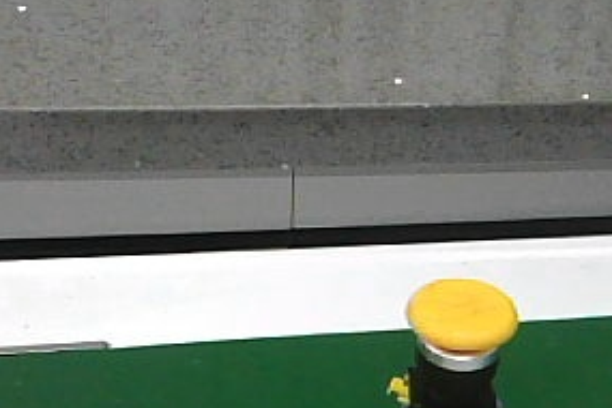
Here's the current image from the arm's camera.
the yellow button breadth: 0.036 m
